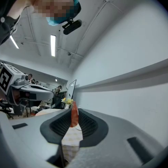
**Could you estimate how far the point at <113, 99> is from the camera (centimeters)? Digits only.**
74.8

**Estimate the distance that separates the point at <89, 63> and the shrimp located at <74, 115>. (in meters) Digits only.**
1.664

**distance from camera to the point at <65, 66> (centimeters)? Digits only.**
350.2

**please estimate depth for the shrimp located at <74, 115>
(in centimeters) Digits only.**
9.6

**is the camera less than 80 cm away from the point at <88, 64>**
No.

